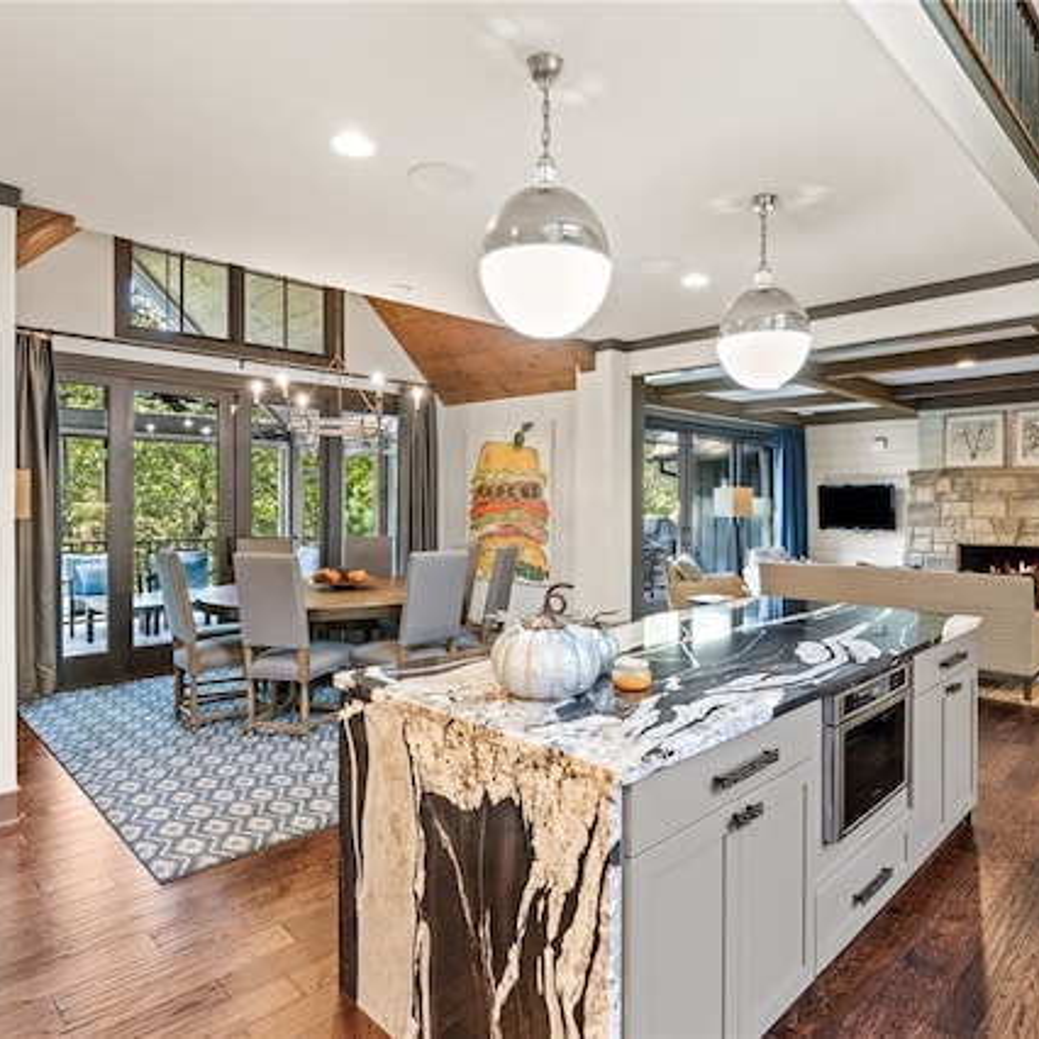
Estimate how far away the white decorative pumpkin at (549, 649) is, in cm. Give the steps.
Edges: (512, 697), (590, 622)
Actual size ≈ 25.8 cm
Apparent size = √((590 - 512)² + (697 - 622)²) = 108 px
Focal length ≈ 750 px
Distance from the camera = focal length × actual size / apparent size = 750 × 25.8 / 108 = 179.2 cm
